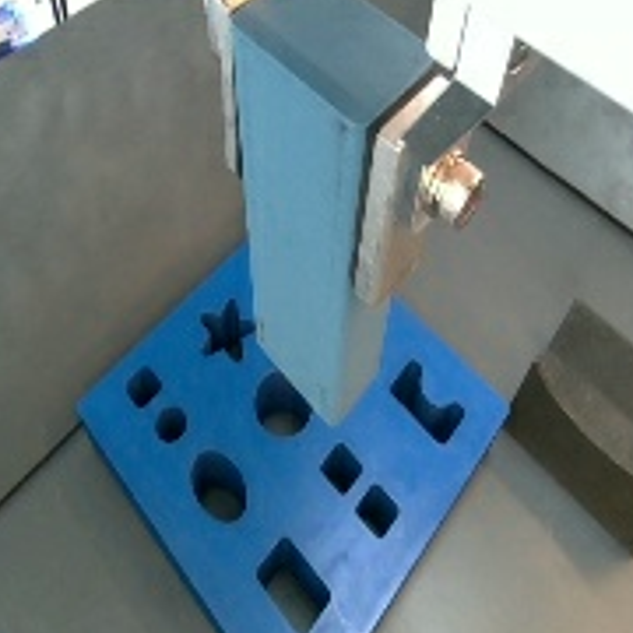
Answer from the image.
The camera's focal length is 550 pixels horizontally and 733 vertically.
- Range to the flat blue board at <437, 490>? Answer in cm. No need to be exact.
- Around 38 centimeters.
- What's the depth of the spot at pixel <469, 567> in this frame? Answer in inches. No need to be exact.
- About 16 inches.
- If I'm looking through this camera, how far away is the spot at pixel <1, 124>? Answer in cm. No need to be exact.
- It's 38 centimeters away.
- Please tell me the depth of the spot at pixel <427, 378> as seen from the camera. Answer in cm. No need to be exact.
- Depth: 42 centimeters.
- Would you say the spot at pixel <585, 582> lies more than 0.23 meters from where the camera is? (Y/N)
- Y
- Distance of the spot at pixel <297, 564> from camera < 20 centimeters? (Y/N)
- N
